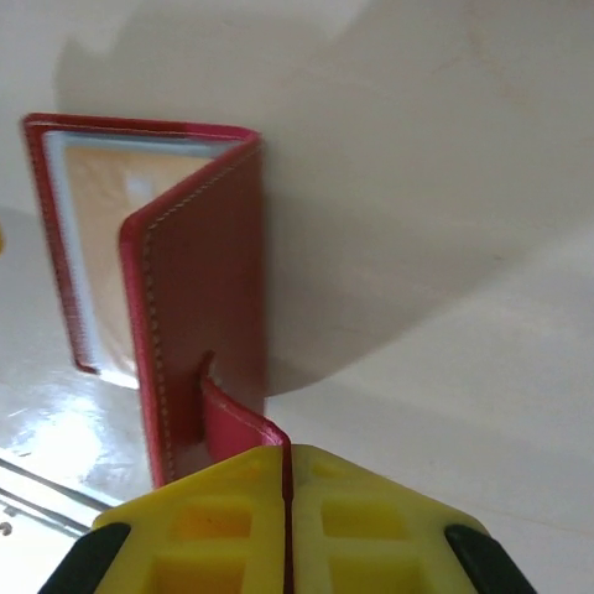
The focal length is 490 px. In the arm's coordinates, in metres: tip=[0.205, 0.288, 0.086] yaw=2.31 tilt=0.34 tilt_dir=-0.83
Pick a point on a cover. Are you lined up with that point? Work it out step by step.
Cover: pixel (204, 285)
Spot straight below the gripper: (362, 307)
Error right in the image ≈ -0.032 m
Error up in the image ≈ 0.021 m
Image right, in the arm's axes = (cos(yaw), sin(yaw)) = (cos(2.31), sin(2.31)) = (-0.674, 0.739)
Image up, in the arm's axes = (-sin(yaw), cos(yaw)) = (-0.739, -0.674)
Move = error right · image right + error up · image up = -0.032 · (-0.674, 0.739) + 0.021 · (-0.739, -0.674) = (0.006, -0.038) m
Target = tip + move = (0.205, 0.288) + (0.006, -0.038) = (0.211, 0.250) m
Length of the move = √(0.006² + (-0.038)²) = 0.038 m
Lined up (within 0.02 m)? 0.038 ≥ 0.02, so no
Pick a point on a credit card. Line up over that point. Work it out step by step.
Credit card: pixel (105, 246)
Spot straight below the gripper: (362, 307)
Error right in the image ≈ -0.093 m
Error up in the image ≈ 0.009 m
Image right, in the arm's axes = (cos(yaw), sin(yaw)) = (cos(2.31), sin(2.31)) = (-0.674, 0.739)
Image up, in the arm's axes = (-sin(yaw), cos(yaw)) = (-0.739, -0.674)
Move = error right · image right + error up · image up = -0.093 · (-0.674, 0.739) + 0.009 · (-0.739, -0.674) = (0.056, -0.075) m
Target = tip + move = (0.205, 0.288) + (0.056, -0.075) = (0.261, 0.213) m
Length of the move = √(0.056² + (-0.075)²) = 0.094 m
Lined up before the move (within 0.02 m)? 0.094 ≥ 0.02, so no
